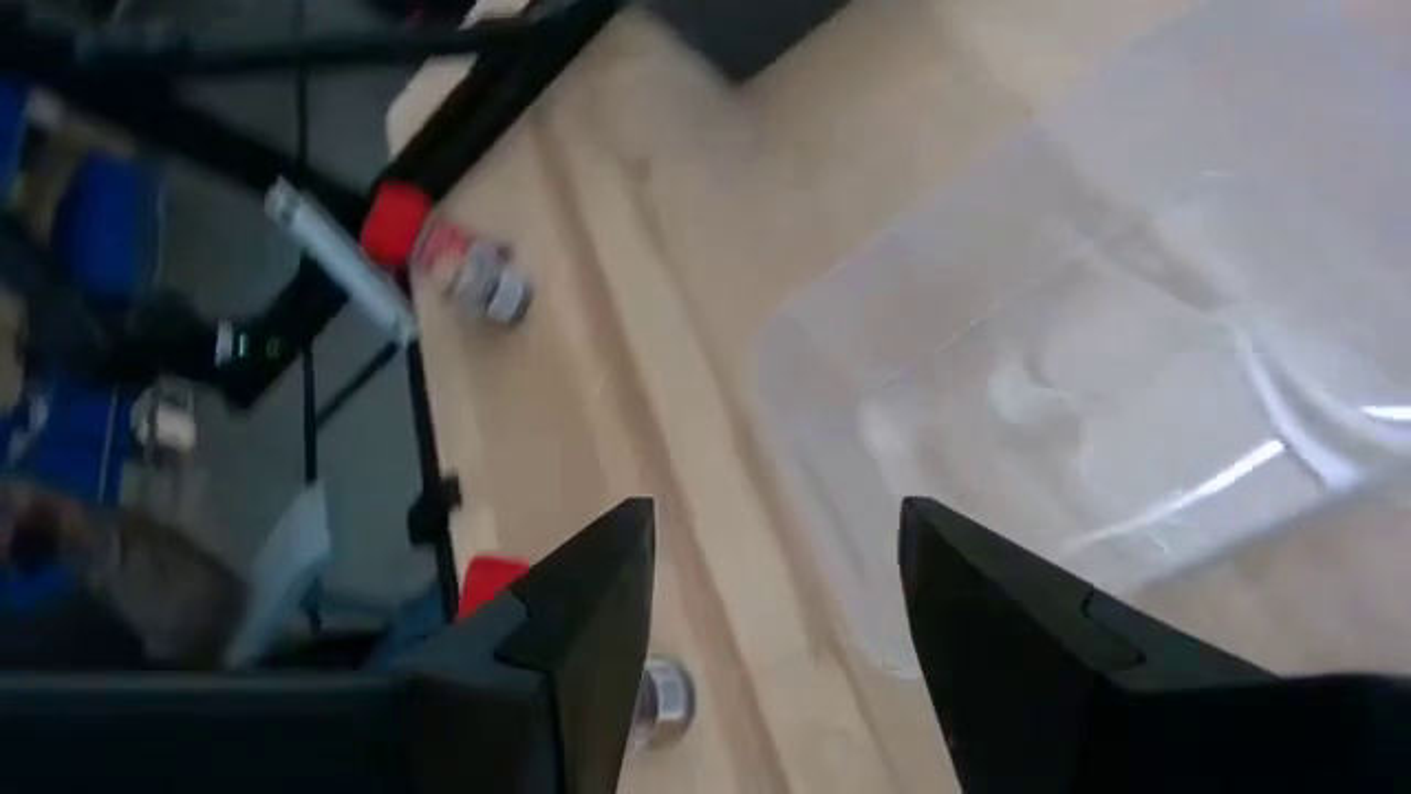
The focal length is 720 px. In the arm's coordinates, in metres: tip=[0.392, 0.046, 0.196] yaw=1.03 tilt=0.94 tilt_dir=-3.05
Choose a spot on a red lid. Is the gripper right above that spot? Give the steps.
Red lid: at (400, 210)
Spot straight below the gripper: (1087, 597)
Offset right in the picture ≈ -0.348 m
Offset up in the picture ≈ 0.254 m
Picture right, in the arm's axes = (cos(yaw), sin(yaw)) = (cos(1.03), sin(1.03)) = (0.515, 0.857)
Picture up, in the arm's axes = (-sin(yaw), cos(yaw)) = (-0.857, 0.515)
Move = offset right × picture right + offset up × picture up = -0.348 × (0.515, 0.857) + 0.254 × (-0.857, 0.515) = (-0.397, -0.167) m
Goal = tip + move = (0.392, 0.046) + (-0.397, -0.167) = (-0.005, -0.121) m
Length of the move = √((-0.397)² + (-0.167)²) = 0.431 m
Lined up (within 0.02 m)? 0.431 ≥ 0.02, so no
